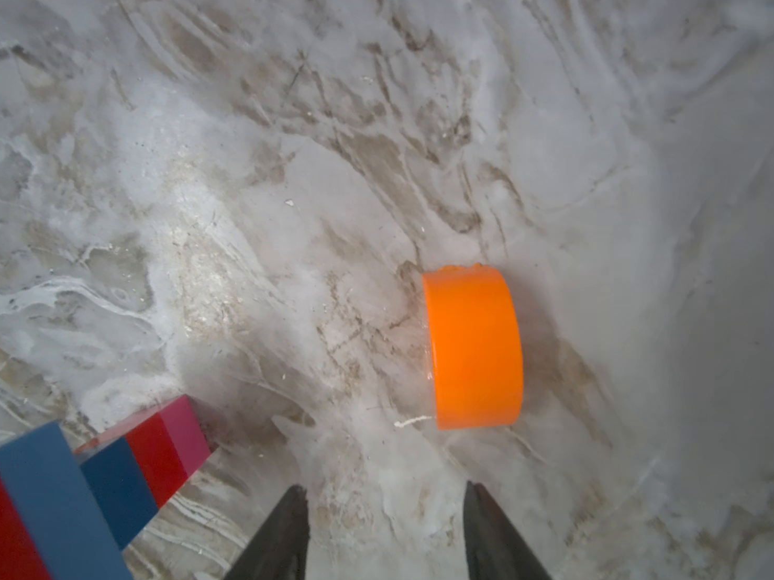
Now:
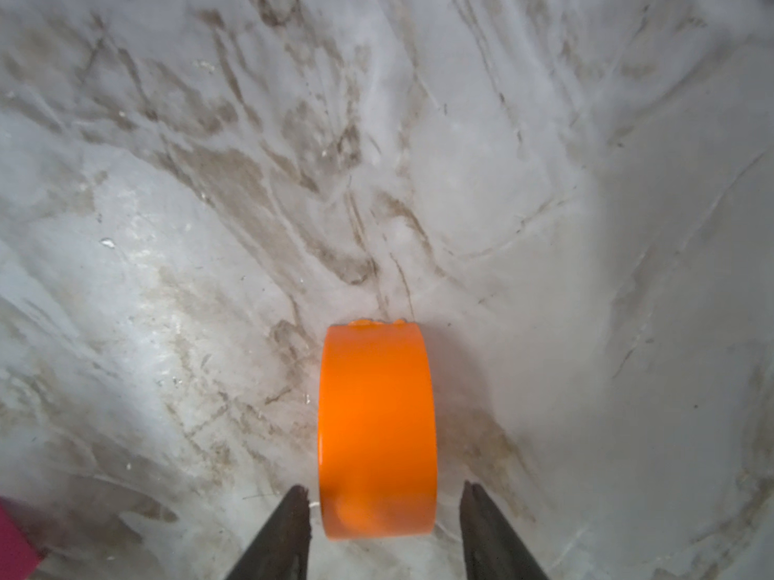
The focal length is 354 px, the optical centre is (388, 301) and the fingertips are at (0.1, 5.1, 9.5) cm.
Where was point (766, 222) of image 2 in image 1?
out of view
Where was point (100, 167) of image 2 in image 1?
[291, 150]
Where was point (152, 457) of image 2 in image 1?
[301, 369]
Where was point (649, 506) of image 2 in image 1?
[720, 440]
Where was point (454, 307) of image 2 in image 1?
[540, 251]
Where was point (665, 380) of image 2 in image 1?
[726, 318]
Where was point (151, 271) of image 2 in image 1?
[317, 223]
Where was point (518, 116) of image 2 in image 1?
[590, 103]
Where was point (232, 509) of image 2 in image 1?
[357, 418]
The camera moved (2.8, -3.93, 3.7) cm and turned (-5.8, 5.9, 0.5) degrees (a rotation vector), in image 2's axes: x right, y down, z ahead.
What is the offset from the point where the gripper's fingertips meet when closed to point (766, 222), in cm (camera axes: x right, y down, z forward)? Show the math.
Match in image 1: out of view, so can't triangulate
Depth ~ 12.3 cm
Right of the camera ~ 13.2 cm
Down from the camera ~ -2.6 cm
Offset = (right, down, depth) - fingertips = (13.2, -2.6, 12.3) - (0.1, 5.1, 9.5) = (13.1, -7.7, 2.8) cm
Between the fingers? no
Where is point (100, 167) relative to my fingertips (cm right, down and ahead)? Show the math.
Match in image 1: (291, 150)
Lens distortion: small
With the camera's turn undone = (291, 150) rotated by (5.8, -5.9, -0.5) degrees = (243, 100)
Shift in x = 243 - 100 = 143 px
Pixels from centre = 243 - 388 = -145 px
Depth = (focal length * move right - pixels from centre * move ahead) / shift = (354 * 2.8 - (-145) * 3.7) / 143 = (991.2 - (-536.5)) / 143 = 1527.7 / 143 = 10.7 cm
Right of the camera ~ -8.7 cm
Down from the camera ~ -3.8 cm
Offset = (right, down, depth) - fingertips = (-8.7, -3.8, 10.7) - (0.1, 5.1, 9.5) = (-8.8, -8.9, 1.2) cm
Between the fingers? no
